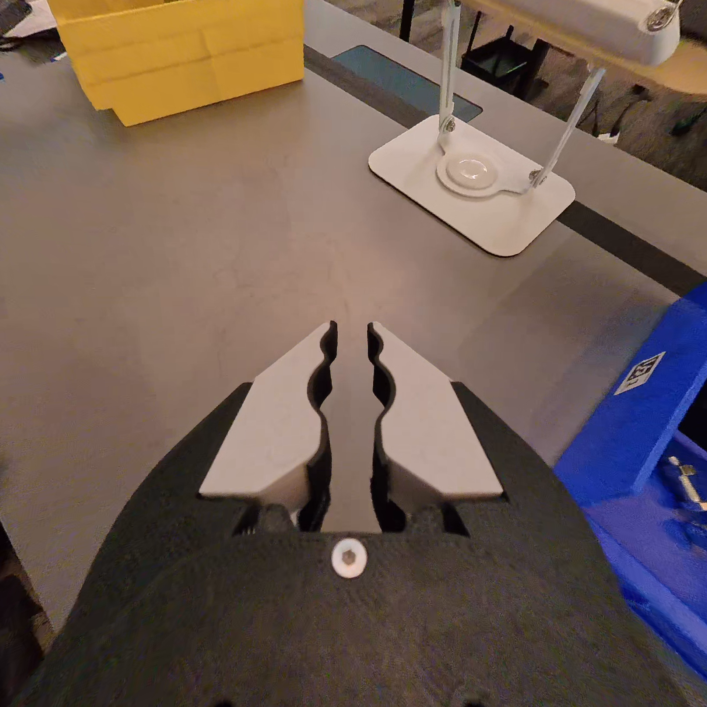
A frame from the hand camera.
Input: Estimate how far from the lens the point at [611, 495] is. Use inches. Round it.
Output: 6in
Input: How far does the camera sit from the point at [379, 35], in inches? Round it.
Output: 20in
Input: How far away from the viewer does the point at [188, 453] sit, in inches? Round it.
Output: 3in
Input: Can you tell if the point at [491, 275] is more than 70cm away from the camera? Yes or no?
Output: no
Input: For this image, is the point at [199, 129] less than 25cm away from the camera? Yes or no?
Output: no
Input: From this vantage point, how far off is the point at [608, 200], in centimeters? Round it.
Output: 37cm
